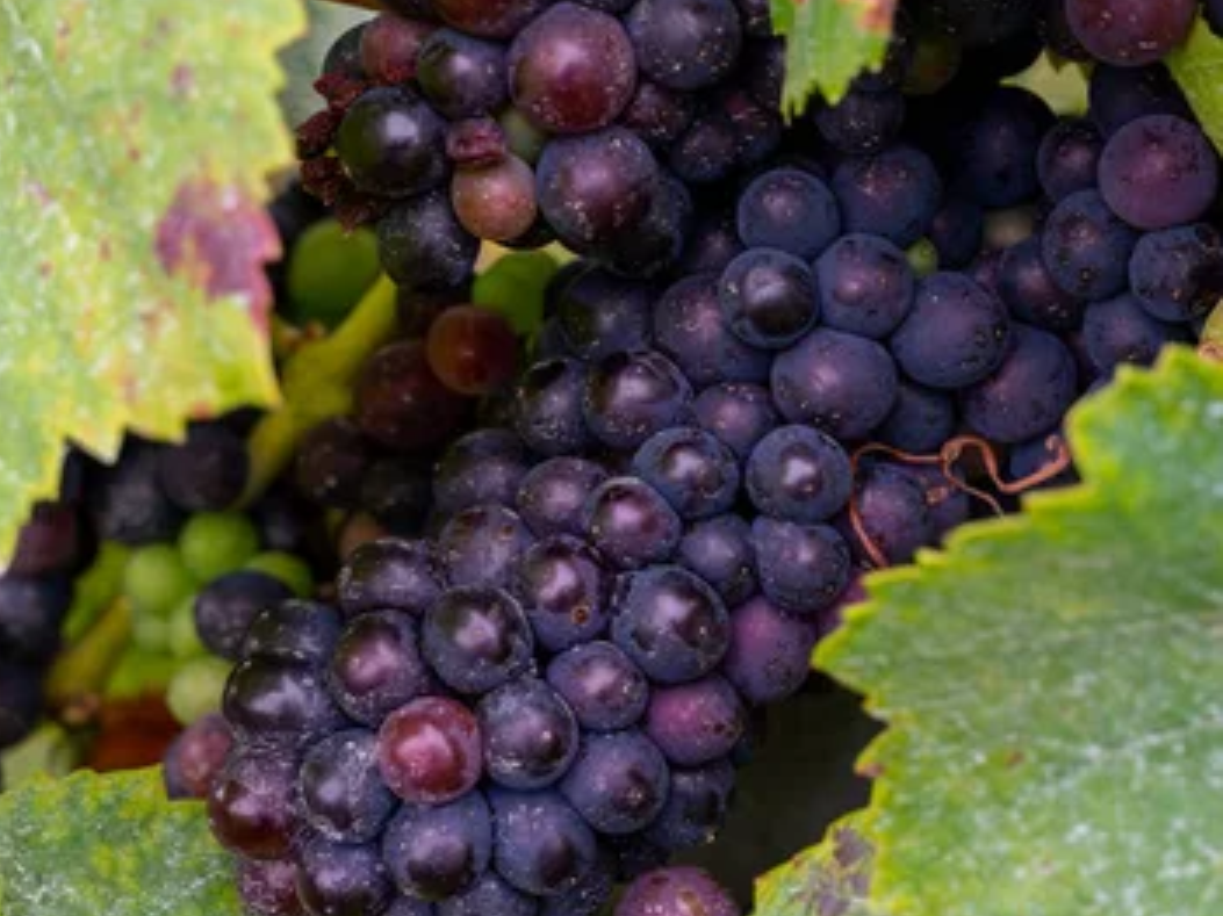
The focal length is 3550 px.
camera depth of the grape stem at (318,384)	44.2 cm
